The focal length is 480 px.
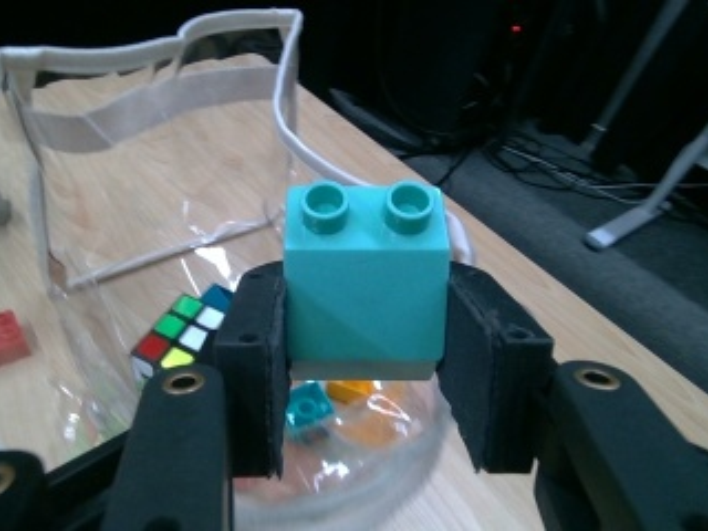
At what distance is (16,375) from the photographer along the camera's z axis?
309mm

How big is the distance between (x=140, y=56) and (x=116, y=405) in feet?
0.718

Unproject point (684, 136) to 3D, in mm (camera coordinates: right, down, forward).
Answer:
(1229, -482, 1869)

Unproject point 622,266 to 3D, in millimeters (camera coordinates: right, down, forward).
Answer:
(885, 4, 1646)

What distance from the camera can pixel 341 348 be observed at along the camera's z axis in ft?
0.297

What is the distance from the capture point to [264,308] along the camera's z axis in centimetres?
7.7

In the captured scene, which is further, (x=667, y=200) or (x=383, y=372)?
(x=667, y=200)

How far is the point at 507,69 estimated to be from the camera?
1.894 meters

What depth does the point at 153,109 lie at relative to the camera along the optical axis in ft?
0.964

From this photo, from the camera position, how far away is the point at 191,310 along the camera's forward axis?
0.307m

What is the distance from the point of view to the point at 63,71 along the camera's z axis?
0.712ft

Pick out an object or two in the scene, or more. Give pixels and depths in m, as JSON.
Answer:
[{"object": "puzzle cube", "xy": [182, 330], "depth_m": 0.295}, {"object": "teal brick", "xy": [363, 277], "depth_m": 0.087}]

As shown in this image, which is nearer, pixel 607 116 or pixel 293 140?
pixel 293 140

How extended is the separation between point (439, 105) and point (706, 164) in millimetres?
924

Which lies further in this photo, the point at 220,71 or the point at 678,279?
the point at 678,279

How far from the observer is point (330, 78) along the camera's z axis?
181.0cm

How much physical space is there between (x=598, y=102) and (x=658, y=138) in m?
0.283

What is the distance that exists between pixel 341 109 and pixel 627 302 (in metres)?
1.205
